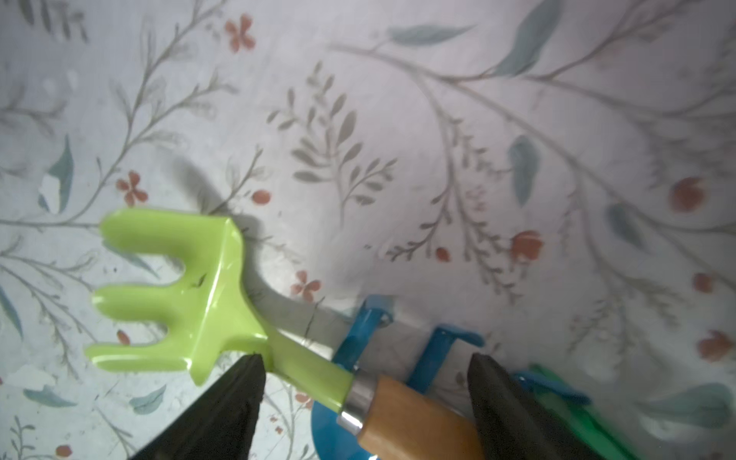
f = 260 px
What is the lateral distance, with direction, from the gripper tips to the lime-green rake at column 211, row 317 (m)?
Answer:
left 0.065
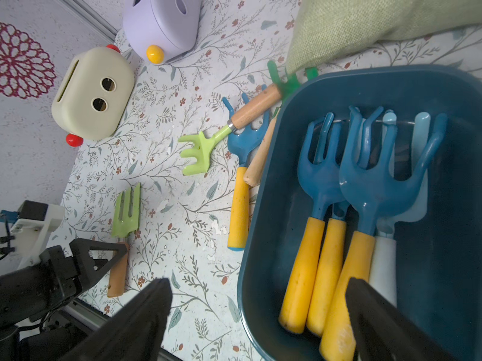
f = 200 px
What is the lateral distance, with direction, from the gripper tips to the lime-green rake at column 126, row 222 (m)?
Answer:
left 0.250
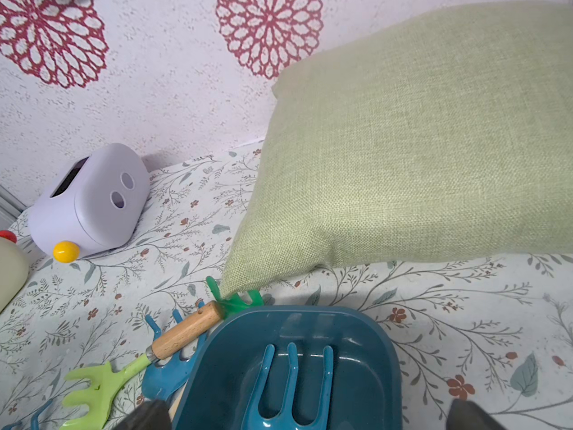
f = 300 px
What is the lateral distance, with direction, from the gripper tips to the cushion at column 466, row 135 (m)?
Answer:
right 0.125
